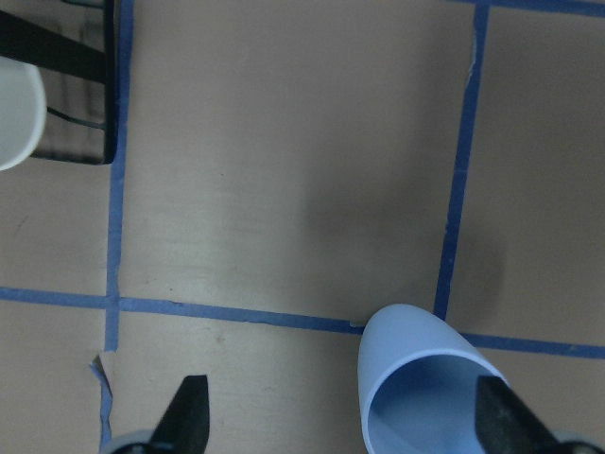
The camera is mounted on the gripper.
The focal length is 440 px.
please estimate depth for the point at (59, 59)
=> 9.2 inches
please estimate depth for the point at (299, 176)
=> 12.2 inches
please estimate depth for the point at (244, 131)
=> 12.0 inches
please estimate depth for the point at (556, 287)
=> 12.6 inches
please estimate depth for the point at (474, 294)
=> 12.6 inches
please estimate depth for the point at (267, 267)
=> 12.6 inches
